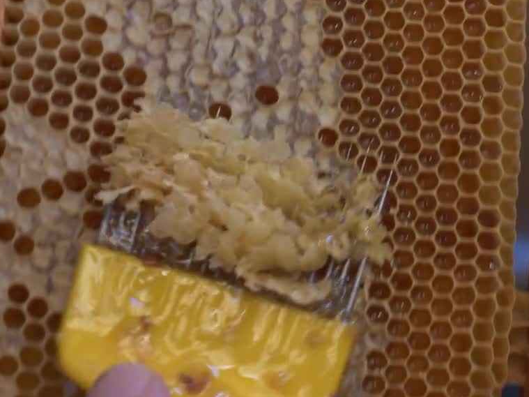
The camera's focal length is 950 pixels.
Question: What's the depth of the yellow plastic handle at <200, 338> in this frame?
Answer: The yellow plastic handle at <200, 338> lies at roughly 21.6 cm from the camera.

